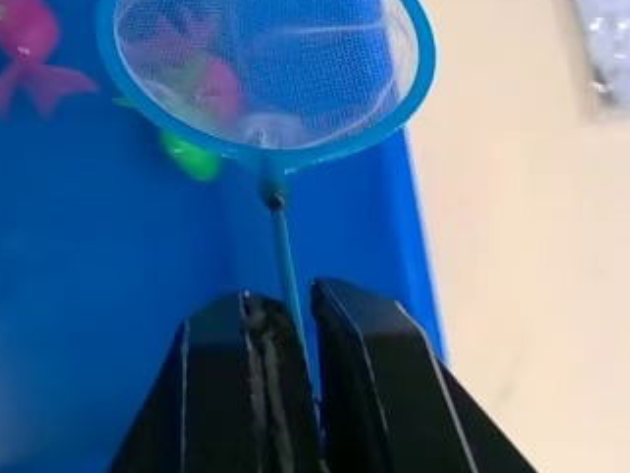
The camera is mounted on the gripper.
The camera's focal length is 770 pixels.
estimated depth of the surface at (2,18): 19.3cm
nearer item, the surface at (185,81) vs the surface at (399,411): the surface at (399,411)
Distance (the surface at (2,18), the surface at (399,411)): 17.0cm
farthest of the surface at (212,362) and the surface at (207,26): the surface at (207,26)
